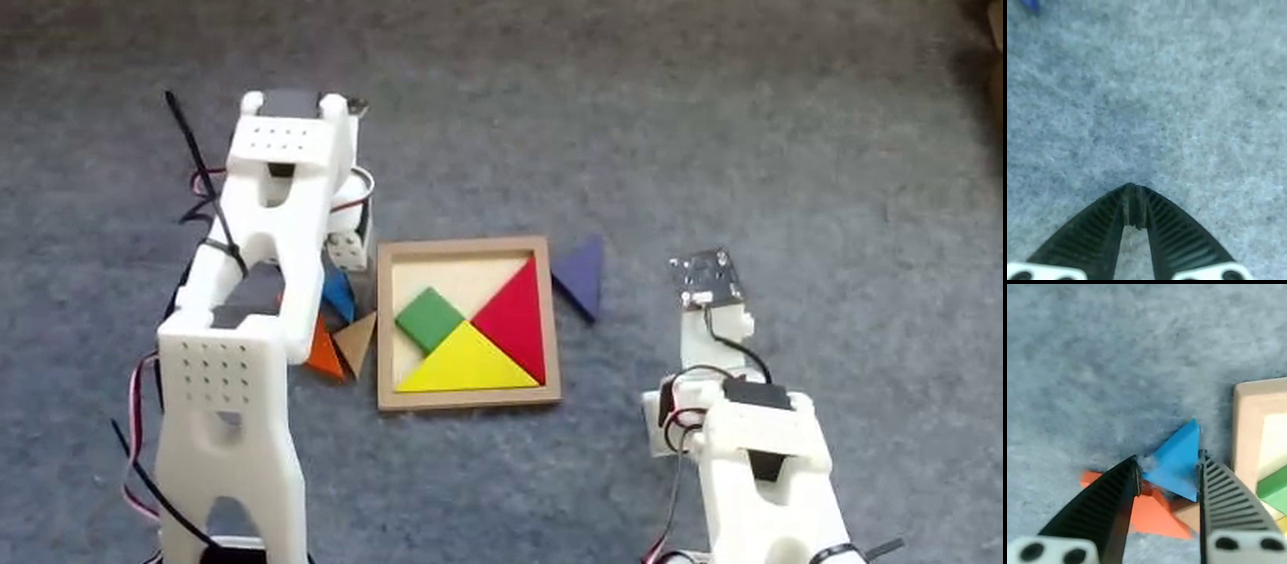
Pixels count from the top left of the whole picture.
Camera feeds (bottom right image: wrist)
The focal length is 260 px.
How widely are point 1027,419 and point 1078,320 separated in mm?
48

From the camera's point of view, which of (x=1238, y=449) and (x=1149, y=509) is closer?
(x=1238, y=449)

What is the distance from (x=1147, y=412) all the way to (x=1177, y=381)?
1.7cm

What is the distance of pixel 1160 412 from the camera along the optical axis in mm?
100

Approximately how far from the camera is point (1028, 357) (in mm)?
87

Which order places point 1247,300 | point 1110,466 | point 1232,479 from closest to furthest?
point 1247,300, point 1232,479, point 1110,466

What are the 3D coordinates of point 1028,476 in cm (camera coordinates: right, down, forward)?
(-5.8, 2.6, 13.0)

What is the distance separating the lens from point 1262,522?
0.263 feet

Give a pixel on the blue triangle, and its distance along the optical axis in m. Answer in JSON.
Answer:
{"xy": [1175, 453], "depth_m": 0.109}

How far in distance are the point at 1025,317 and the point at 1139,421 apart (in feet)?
0.168

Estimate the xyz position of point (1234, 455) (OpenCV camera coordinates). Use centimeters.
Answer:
(3.7, 1.3, 11.2)

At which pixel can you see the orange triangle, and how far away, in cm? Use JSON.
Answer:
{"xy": [1151, 514], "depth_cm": 13.3}

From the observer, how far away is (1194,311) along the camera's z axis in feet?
0.248

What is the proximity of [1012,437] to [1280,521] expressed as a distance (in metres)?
0.141

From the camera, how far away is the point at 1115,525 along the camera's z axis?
9.0cm

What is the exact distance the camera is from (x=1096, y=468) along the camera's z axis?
0.125 metres

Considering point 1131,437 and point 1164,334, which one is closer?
point 1164,334

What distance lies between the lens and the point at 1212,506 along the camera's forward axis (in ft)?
0.289

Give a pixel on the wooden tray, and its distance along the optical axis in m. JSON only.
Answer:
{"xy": [1248, 430], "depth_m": 0.101}

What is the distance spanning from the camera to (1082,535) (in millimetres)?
83
